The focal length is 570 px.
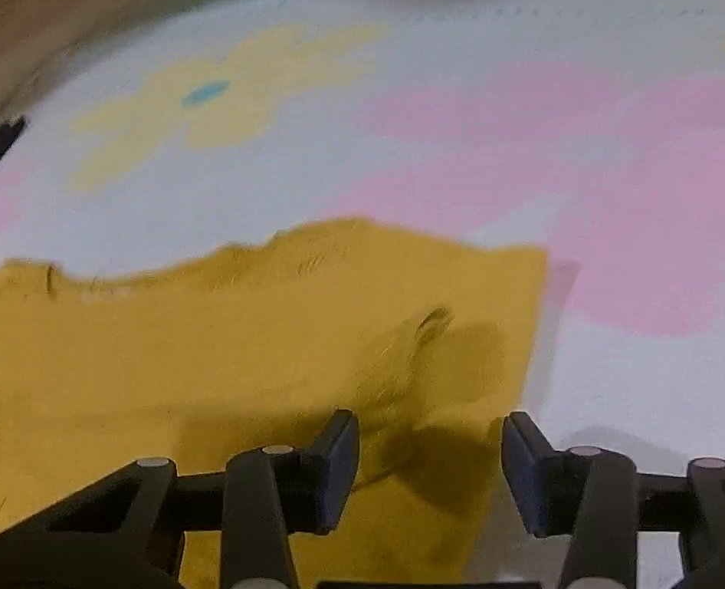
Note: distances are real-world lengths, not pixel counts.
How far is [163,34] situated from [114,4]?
0.994 feet

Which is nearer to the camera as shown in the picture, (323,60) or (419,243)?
(419,243)

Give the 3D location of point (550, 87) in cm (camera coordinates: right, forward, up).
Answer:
(10.6, 30.2, 12.1)

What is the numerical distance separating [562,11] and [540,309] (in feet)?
0.96

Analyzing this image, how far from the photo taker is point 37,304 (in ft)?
0.97

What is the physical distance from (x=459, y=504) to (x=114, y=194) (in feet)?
1.10

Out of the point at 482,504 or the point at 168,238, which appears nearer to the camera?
the point at 482,504

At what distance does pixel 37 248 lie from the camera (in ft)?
1.22

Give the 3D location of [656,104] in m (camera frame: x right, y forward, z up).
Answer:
(0.154, 0.264, 0.103)

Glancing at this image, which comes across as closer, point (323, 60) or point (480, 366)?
point (480, 366)

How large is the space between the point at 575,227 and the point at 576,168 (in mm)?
42

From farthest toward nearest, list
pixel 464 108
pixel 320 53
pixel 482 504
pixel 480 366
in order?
pixel 320 53 > pixel 464 108 > pixel 480 366 > pixel 482 504

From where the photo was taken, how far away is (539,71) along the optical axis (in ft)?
1.05

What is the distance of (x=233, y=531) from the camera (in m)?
0.07

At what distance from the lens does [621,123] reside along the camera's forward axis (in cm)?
26.1

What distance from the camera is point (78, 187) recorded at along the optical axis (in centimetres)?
41.4

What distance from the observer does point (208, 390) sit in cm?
20.8

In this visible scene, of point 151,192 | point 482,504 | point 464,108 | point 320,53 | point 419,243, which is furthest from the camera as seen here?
point 320,53

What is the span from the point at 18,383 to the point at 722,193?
13.60 inches

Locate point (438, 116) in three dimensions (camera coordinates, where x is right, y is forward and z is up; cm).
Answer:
(4.2, 31.3, 10.2)

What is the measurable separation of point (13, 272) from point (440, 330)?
308 millimetres

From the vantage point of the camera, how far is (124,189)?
380 millimetres

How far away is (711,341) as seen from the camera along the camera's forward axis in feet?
0.54
